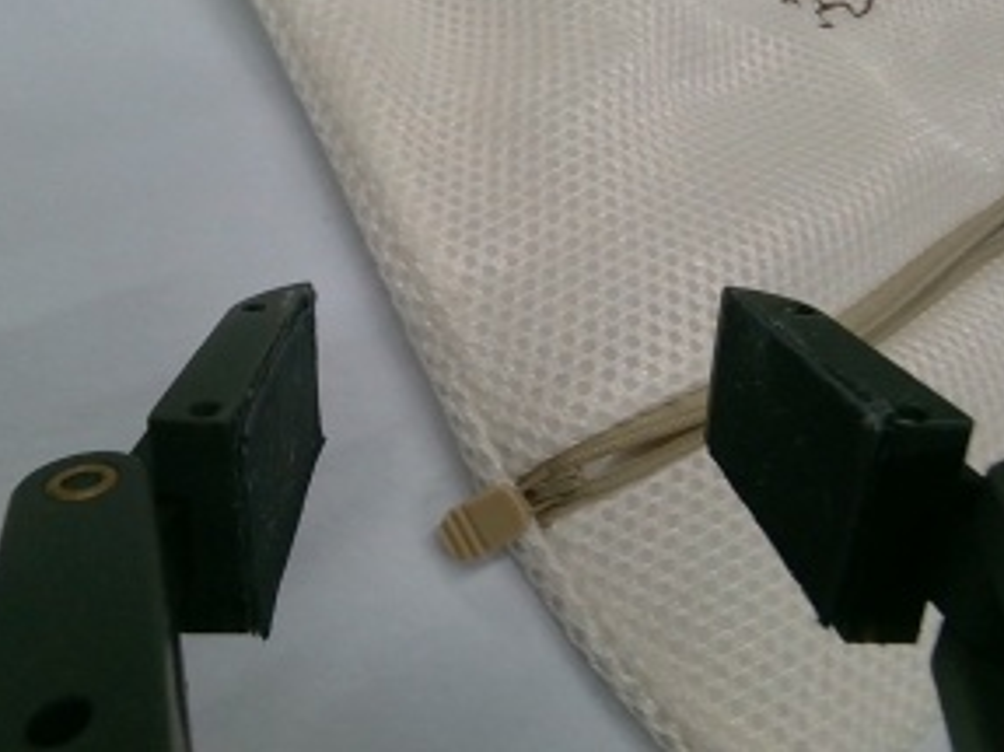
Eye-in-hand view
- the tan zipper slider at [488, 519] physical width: 1.1 cm
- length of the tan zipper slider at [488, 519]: 1.9 cm
